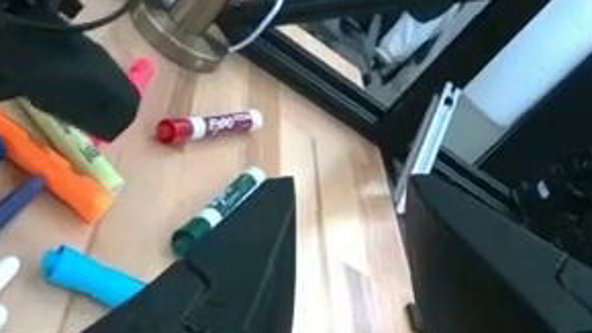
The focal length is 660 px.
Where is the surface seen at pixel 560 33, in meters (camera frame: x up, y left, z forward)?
(0.715, -1.424, 3.496)

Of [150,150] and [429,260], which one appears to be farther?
[150,150]

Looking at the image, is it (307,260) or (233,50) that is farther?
(233,50)

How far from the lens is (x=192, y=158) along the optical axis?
1.598ft

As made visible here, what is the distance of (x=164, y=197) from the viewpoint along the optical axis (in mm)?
435

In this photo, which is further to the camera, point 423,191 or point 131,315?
point 423,191

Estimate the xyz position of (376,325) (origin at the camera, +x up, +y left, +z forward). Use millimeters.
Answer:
(-114, -59, 495)

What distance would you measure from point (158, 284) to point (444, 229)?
0.125ft

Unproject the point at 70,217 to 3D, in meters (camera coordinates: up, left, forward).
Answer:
(-0.027, 0.124, 0.368)

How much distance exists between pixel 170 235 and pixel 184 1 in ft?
0.816

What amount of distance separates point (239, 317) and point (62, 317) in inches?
11.19

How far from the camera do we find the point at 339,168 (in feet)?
2.104

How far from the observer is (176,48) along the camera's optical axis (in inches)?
22.20

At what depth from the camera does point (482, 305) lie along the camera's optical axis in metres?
0.078

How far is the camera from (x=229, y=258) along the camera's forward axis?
0.076 metres

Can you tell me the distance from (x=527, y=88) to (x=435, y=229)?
12.175 ft

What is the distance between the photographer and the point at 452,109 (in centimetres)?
70.3

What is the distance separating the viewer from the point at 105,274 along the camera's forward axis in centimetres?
33.7

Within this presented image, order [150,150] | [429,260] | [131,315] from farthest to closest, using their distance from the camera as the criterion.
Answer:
[150,150]
[429,260]
[131,315]

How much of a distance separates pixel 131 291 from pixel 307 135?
33.0 cm

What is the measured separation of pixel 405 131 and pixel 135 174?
372mm

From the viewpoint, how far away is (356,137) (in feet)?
2.375

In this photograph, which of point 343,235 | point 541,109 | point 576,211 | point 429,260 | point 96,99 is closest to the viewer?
point 429,260
